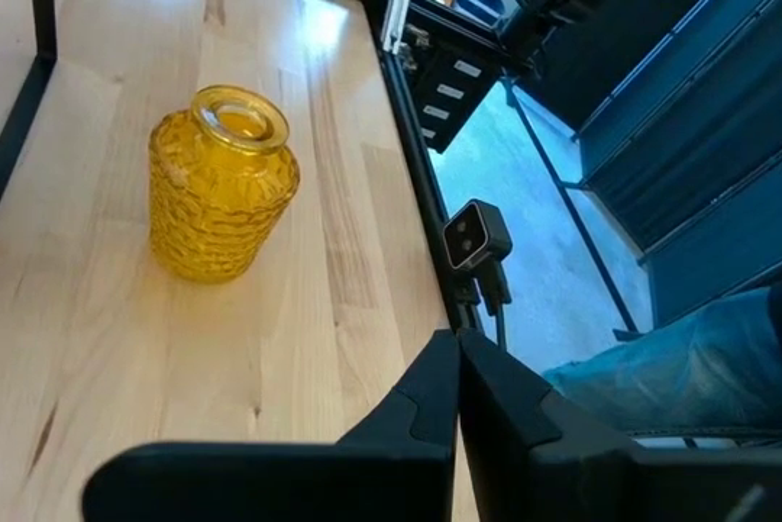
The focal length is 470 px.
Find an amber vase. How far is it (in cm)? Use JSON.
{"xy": [223, 161], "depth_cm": 22.2}
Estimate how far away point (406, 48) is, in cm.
68.1
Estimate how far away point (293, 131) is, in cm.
39.4
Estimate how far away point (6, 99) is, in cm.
27.7
